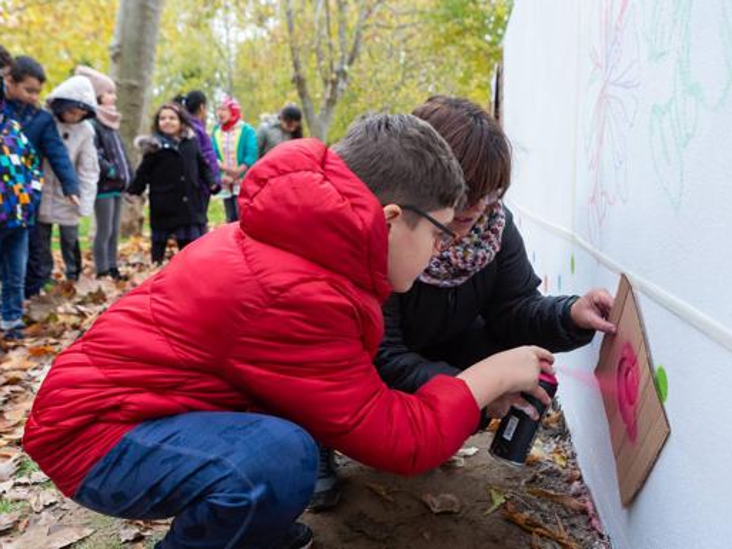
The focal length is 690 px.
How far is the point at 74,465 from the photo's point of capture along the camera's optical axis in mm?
1394

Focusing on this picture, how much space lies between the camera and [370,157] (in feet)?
4.60

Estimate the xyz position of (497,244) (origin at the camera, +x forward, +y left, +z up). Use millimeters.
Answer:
(1899, -364, 83)

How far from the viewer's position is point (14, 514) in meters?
2.09

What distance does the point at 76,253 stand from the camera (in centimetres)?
546

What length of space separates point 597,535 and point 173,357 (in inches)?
49.3

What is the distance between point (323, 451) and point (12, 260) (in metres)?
2.67

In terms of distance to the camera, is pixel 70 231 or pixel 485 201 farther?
pixel 70 231

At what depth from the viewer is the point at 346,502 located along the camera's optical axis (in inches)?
81.0

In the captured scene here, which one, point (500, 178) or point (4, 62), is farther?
point (4, 62)

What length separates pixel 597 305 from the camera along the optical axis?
180 cm

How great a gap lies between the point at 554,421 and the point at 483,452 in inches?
16.7

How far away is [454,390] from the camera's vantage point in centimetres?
146

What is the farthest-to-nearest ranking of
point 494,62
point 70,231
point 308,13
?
point 308,13 > point 494,62 > point 70,231

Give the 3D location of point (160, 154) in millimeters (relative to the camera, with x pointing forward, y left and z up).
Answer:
(5624, 1663, 971)

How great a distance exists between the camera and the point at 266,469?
1.32 m

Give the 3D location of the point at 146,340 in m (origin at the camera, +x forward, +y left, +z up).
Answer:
(1.37, 0.43, -0.13)

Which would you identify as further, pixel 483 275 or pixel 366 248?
pixel 483 275

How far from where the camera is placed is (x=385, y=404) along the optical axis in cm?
138

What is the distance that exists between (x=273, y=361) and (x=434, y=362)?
0.63 m

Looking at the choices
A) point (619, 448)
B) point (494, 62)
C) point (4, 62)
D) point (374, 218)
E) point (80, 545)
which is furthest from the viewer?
point (494, 62)

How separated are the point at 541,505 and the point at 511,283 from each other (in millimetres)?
665

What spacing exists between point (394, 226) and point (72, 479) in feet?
2.73
